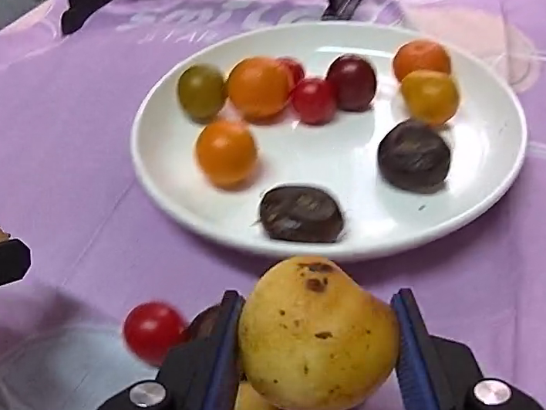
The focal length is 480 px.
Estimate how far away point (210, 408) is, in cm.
7.9
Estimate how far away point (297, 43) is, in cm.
38.9
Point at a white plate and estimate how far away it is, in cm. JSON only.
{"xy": [385, 221], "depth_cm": 25.9}
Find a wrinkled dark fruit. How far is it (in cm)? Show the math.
Pixel: (415, 158)
Endpoints: (381, 142), (447, 172)
Size in the image = √((447 - 381)² + (172 - 142)²) = 72 px
Actual size ≈ 4.3 cm
Distance = focal length × actual size / size in the image = 480 × 4.3 / 72 = 28.7 cm
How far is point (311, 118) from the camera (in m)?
0.323
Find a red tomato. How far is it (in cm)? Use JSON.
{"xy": [154, 326], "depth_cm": 19.4}
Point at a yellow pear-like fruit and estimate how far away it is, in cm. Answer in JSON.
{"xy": [317, 343], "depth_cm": 9.6}
